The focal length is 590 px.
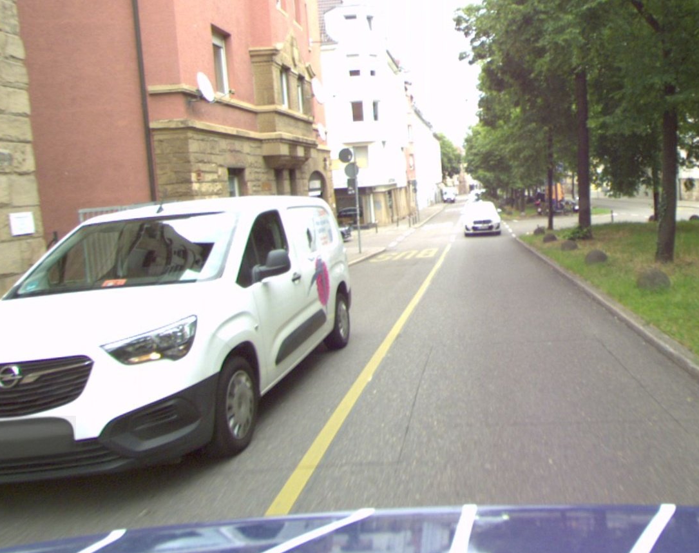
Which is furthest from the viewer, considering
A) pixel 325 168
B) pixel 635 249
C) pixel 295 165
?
pixel 325 168

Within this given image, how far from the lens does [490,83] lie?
64.6 ft

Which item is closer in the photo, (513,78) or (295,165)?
(513,78)

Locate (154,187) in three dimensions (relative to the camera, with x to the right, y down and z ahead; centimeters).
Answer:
(-423, -210, 1450)

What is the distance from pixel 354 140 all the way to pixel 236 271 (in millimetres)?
37827

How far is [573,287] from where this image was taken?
10545mm

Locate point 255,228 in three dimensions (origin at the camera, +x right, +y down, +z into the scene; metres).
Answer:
(-0.72, -0.42, 5.18)

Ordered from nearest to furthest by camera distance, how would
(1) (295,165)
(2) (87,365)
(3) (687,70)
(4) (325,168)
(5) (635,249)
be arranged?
(2) (87,365)
(3) (687,70)
(5) (635,249)
(1) (295,165)
(4) (325,168)

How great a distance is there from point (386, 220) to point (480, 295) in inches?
1251

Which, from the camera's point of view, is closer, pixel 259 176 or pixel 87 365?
pixel 87 365

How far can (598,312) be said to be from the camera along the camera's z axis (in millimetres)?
8258

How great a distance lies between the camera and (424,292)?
39.4 feet

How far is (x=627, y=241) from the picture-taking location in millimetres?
15037

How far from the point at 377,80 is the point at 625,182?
85.7 ft

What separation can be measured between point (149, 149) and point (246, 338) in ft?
35.8

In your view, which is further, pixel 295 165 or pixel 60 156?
pixel 295 165

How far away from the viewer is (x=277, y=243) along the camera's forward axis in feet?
18.2

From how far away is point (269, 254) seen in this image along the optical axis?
5.62 meters

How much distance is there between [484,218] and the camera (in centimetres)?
2847

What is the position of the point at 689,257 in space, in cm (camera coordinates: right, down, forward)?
(691, -32, 1078)

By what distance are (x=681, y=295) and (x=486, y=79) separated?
582 inches

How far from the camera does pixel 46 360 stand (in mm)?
3804

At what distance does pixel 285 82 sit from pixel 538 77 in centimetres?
839
